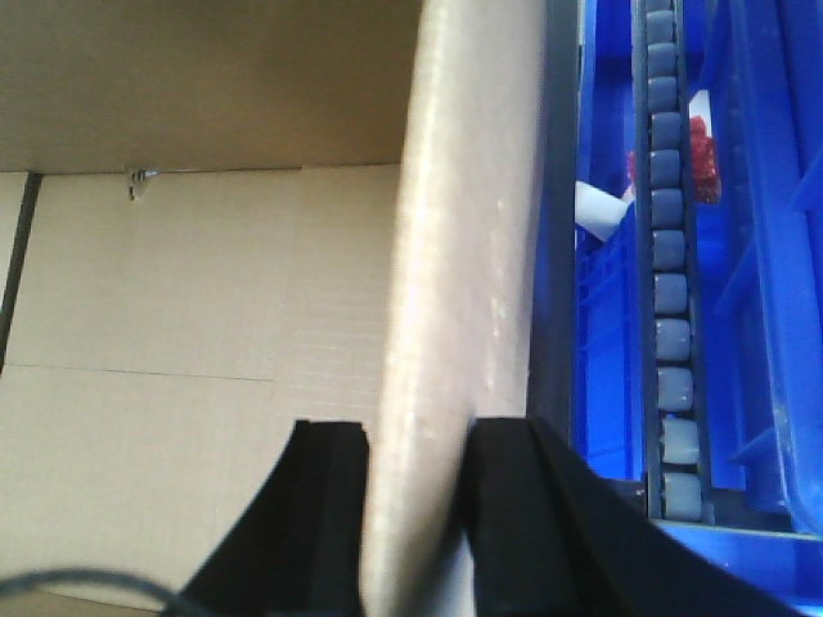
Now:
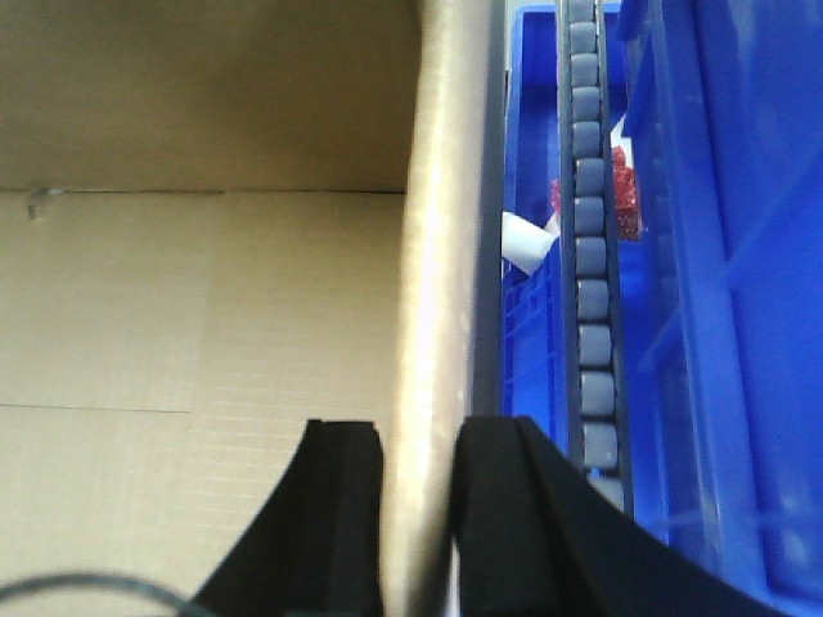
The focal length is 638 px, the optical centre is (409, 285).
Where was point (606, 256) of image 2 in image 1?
[682, 207]
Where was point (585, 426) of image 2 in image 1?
[660, 370]
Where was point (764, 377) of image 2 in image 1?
out of view
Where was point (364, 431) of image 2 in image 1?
on the gripper
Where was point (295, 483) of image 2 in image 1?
on the gripper
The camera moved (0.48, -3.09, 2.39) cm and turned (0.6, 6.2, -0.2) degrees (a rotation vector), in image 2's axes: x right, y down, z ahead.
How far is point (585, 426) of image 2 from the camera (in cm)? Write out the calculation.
Match in image 1: (660, 370)
Lens distortion: small
With the camera's turn undone = (660, 370) rotated by (-0.6, -6.2, 0.2) degrees = (583, 374)
Disparity in y = 374 - 426 = -52 px
Pixels from centre = 374 - 285 = 89 px
Depth = (focal length * move down - pixels from centre * move ahead) / disparity = (638 * (-3.09) - 89 * 2.39) / (-52) = (-1971.42 - 212.71) / (-52) = -2184.13 / (-52) = 42.0 cm
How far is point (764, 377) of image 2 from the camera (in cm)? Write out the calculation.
Match in image 1: out of view, so can't triangulate
Depth ≈ 23.9 cm
